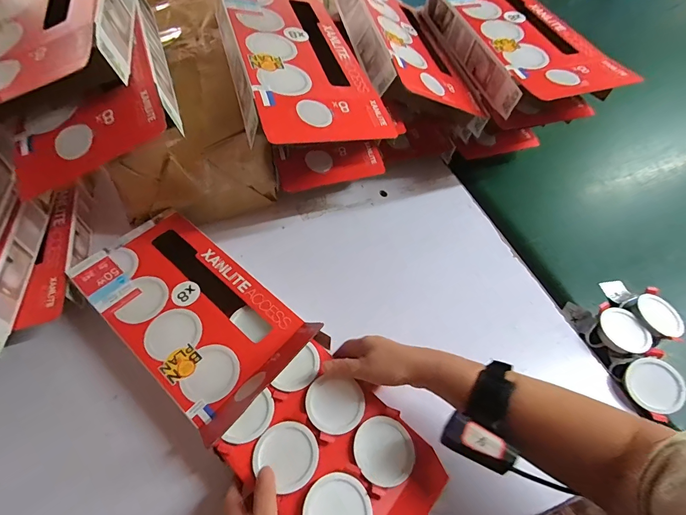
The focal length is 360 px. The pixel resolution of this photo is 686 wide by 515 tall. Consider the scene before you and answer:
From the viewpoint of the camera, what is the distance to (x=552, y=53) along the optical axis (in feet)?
2.012

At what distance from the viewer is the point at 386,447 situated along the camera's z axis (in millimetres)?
419

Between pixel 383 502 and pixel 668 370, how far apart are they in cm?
44.1

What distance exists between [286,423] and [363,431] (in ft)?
0.306

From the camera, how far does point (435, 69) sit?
62.4cm

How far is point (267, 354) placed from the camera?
468 millimetres

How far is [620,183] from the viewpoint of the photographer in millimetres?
810

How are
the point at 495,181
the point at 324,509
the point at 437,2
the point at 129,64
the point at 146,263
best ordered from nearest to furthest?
the point at 324,509 → the point at 129,64 → the point at 146,263 → the point at 437,2 → the point at 495,181

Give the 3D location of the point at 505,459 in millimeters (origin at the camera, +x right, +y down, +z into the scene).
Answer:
(157, 195, 344)

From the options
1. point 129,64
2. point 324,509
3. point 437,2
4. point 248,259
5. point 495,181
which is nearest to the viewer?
point 324,509

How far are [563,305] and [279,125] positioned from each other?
536mm

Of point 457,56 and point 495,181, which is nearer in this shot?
point 457,56

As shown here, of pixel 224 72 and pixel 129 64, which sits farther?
pixel 224 72

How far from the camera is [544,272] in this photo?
633 mm

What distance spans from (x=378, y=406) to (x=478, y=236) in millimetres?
382

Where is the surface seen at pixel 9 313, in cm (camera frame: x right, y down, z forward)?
(-44.9, 7.6, 48.0)

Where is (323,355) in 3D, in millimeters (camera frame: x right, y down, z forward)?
(-27, 133, 485)

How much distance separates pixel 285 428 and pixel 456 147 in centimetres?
62.3

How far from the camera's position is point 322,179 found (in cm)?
61.4

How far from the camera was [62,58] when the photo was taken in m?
0.363

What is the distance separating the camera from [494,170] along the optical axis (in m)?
0.802

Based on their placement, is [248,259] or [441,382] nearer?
[441,382]

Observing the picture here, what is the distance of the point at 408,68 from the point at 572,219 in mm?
630
